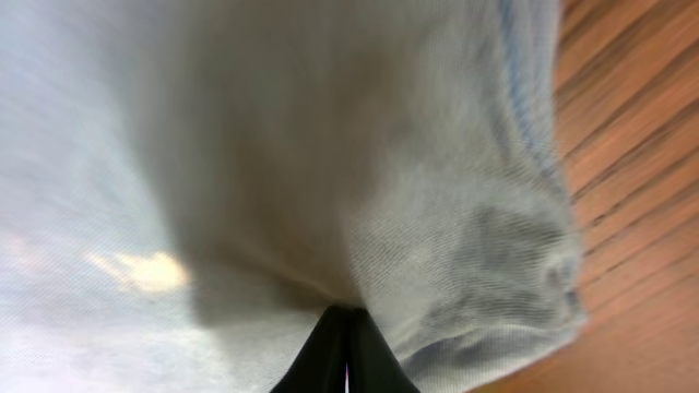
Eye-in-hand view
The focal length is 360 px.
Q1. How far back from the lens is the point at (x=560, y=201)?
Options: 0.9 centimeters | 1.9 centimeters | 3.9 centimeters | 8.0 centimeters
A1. 8.0 centimeters

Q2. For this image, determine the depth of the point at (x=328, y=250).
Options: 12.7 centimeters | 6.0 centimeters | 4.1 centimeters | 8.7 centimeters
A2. 8.7 centimeters

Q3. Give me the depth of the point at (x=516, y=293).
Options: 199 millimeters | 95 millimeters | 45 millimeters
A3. 95 millimeters

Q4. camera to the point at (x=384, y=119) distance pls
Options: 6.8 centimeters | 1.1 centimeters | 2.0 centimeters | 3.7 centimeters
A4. 6.8 centimeters

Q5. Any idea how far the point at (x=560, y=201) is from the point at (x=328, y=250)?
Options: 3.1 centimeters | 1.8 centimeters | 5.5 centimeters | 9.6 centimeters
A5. 5.5 centimeters

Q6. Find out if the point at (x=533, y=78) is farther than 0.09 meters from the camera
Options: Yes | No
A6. No

